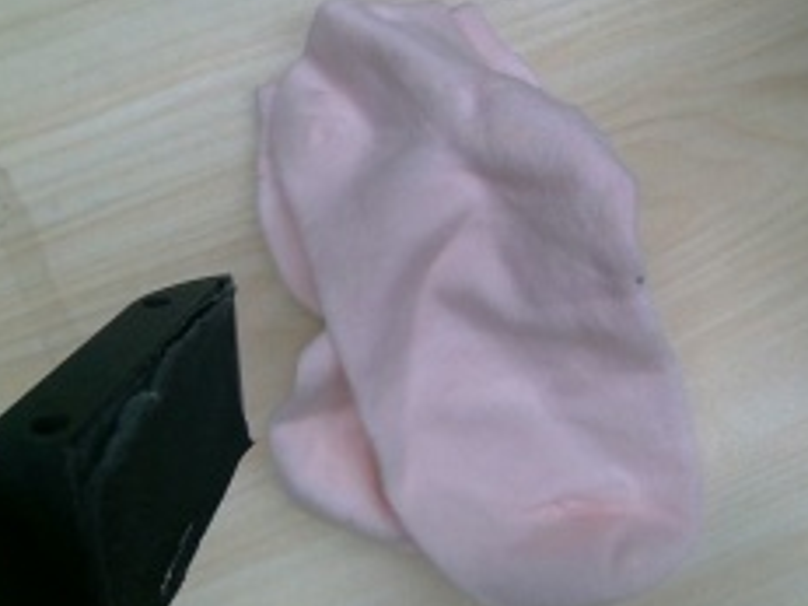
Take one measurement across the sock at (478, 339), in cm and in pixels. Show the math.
Actual span ≈ 16.1 cm
Edge pixels: (460, 8), (494, 602)
Span in pixels = √((494 − 460)² + (602 − 8)²) = 595 px
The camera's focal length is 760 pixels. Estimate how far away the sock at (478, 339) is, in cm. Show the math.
Depth = focal length × actual span ÷ span in pixels = 760 × 16.1 ÷ 595 = 20.6 cm
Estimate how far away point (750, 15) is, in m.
0.218
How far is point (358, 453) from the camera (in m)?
0.195
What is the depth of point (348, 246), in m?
0.192
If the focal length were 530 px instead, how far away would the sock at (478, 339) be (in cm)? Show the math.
Depth = focal length × actual span ÷ span in pixels = 530 × 16.1 ÷ 595 = 14.3 cm
